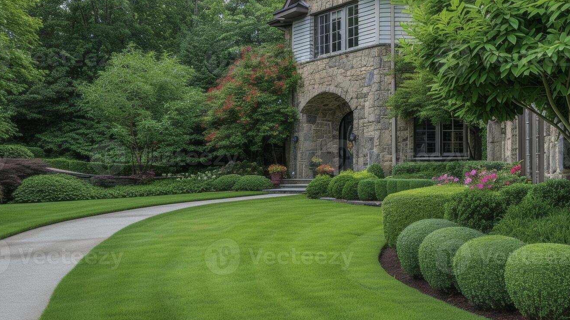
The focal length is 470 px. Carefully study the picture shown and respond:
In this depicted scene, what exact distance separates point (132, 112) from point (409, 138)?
11.1 metres

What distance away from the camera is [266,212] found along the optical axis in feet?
37.9

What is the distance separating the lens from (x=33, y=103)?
25.9 metres

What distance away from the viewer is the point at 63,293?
5.10 m

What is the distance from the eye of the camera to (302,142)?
20.2 meters

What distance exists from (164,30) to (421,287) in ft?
101

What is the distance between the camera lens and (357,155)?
695 inches

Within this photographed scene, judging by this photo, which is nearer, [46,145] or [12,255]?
[12,255]

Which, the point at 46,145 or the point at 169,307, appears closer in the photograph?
the point at 169,307

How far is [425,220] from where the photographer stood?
5.72 metres

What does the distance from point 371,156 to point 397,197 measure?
10.0 meters

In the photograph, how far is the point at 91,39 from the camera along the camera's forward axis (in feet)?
91.6

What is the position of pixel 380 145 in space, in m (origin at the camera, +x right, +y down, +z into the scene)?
(3.41, -0.51, 16.72)

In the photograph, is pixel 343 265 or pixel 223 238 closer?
pixel 343 265

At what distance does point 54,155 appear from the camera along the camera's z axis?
84.6 ft

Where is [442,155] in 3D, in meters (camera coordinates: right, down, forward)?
(5.74, -0.15, 16.92)

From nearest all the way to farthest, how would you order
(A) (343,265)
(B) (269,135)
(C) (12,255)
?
1. (A) (343,265)
2. (C) (12,255)
3. (B) (269,135)

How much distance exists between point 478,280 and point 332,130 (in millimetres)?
16808

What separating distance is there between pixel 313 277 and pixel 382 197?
796 centimetres

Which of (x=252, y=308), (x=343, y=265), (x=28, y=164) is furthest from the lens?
(x=28, y=164)

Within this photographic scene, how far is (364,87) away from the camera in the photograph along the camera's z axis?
56.6ft

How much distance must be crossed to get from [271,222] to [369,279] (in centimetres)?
467

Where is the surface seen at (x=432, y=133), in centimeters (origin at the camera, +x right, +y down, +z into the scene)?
(535, -95, 1699)
